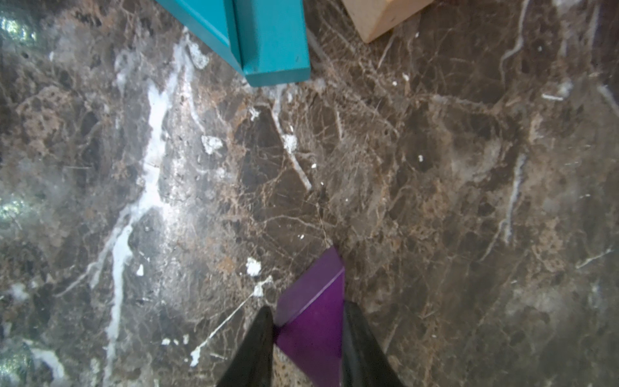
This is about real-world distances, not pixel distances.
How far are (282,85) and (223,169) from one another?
0.05 m

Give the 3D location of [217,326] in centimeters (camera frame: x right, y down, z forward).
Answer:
(-5.0, 6.8, 11.8)

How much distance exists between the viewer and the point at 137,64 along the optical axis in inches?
4.10

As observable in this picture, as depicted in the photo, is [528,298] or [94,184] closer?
[94,184]

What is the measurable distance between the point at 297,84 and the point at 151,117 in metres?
0.07

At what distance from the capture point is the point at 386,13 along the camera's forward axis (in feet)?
0.29

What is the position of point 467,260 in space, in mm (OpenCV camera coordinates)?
(91, 36, 124)

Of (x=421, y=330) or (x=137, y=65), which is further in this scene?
(x=421, y=330)

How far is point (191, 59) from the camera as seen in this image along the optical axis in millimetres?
105

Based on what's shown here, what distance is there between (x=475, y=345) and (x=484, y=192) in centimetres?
8.6

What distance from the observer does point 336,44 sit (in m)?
0.11

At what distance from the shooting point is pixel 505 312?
0.13 metres

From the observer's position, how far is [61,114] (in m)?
0.10

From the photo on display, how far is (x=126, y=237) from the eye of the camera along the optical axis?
0.363 ft

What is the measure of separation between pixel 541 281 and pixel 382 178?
114mm

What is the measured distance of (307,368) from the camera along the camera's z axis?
3.50 inches

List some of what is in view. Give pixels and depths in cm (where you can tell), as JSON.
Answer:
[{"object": "table", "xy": [469, 168], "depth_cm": 11.9}, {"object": "purple wedge", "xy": [313, 291]}]
